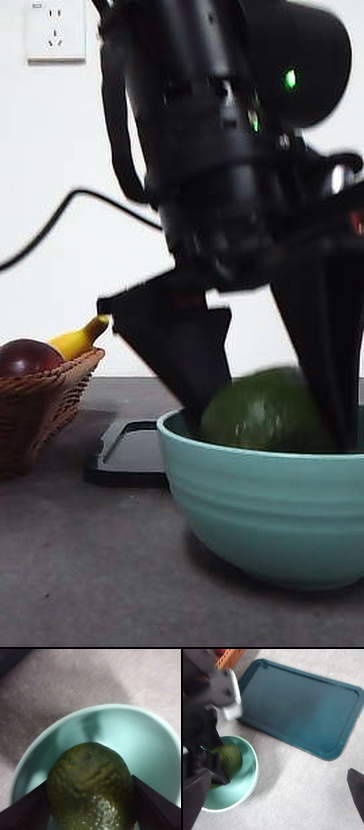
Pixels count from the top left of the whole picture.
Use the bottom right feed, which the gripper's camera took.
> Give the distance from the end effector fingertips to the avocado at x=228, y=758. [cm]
18.0
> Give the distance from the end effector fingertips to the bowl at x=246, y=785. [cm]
22.7
